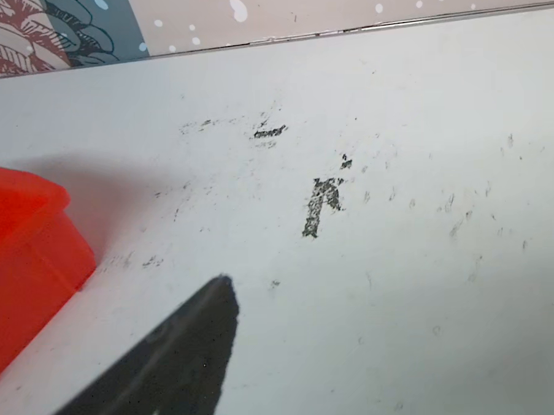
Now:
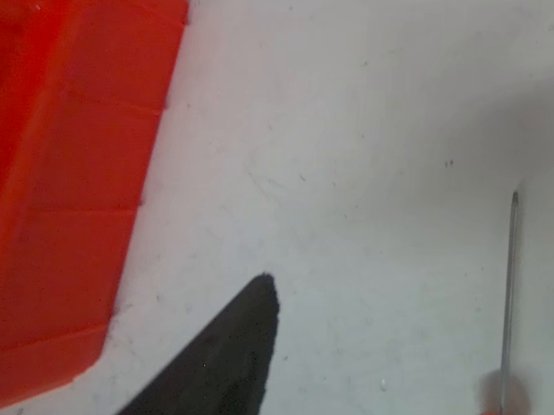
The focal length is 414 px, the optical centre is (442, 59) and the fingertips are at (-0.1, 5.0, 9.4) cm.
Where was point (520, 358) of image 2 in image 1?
out of view
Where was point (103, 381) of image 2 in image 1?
out of view
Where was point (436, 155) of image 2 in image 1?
out of view
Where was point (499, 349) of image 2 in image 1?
out of view
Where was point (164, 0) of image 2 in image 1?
[74, 263]
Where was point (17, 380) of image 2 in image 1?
out of view
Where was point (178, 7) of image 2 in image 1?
[82, 271]
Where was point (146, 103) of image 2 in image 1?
out of view
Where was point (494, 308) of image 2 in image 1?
out of view
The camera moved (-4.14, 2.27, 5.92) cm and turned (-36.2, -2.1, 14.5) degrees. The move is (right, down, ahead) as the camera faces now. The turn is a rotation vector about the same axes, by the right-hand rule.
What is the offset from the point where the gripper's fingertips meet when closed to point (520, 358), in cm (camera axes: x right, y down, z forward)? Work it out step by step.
Same point in image 1: out of view, so can't triangulate
Depth ~ 15.6 cm
Right of the camera ~ 2.9 cm
Down from the camera ~ 10.6 cm
From the fingertips = (right, down, depth) - fingertips = (2.9, 10.6, 15.6) - (-0.1, 5.0, 9.4) = (3.0, 5.6, 6.2) cm
Is that point where the fingertips would close? no
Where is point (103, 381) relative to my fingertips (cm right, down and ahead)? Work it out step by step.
Same point in image 1: out of view, so can't triangulate
Depth ~ 18.9 cm
Right of the camera ~ -15.6 cm
Down from the camera ~ 13.8 cm
From the fingertips = (right, down, depth) - fingertips = (-15.6, 13.8, 18.9) - (-0.1, 5.0, 9.4) = (-15.5, 8.8, 9.5) cm
Is that point where the fingertips would close? no
